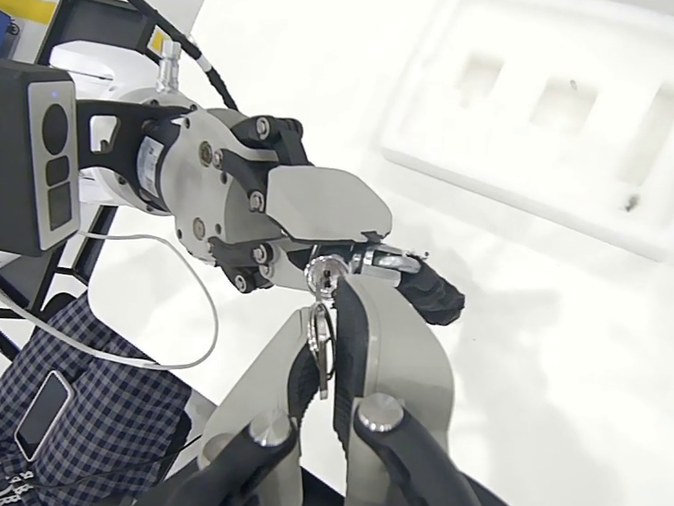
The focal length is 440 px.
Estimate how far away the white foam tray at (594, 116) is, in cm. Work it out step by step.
Real size: about 21.6 cm
Opposite edges: (534, 214), (613, 2)
Apparent size = sqrt((613 - 534)^2 + (214 - 2)^2) = 226 px
Depth = focal length * real size / apparent size = 440 * 21.6 / 226 = 42.1 cm
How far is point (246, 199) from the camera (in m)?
0.21
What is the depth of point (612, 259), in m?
0.42
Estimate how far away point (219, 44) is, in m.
0.61
